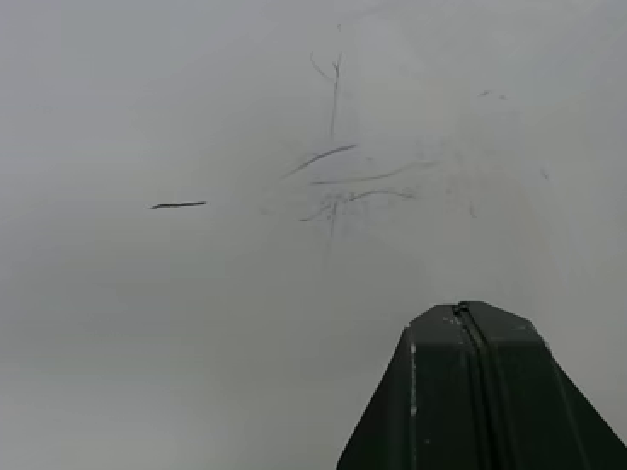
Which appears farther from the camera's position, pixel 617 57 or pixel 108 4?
pixel 617 57

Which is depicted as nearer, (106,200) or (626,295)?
(106,200)

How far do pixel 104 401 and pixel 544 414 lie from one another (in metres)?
0.069

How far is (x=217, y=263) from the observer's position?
10.7 centimetres

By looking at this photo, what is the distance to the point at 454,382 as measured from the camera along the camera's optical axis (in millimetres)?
69

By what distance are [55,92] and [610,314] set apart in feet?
0.340

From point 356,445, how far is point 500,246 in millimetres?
59

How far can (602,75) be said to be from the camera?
122 millimetres

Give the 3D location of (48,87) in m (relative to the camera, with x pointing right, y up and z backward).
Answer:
(-0.036, 0.020, -0.098)

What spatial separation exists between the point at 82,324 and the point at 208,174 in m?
0.029

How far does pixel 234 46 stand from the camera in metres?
0.105

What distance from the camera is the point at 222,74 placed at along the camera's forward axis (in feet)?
0.343

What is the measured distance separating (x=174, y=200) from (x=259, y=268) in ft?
0.055

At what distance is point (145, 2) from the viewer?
100 mm

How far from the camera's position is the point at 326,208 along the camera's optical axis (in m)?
0.111

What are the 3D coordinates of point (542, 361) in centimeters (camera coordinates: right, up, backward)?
(2.5, -1.4, -7.1)

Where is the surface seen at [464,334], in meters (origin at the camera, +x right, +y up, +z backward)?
(0.019, -0.013, -0.083)

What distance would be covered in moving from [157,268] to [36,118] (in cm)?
2.7

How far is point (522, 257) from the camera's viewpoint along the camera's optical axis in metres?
0.120

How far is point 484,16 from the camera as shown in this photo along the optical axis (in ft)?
0.378

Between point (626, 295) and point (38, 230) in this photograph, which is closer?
point (38, 230)
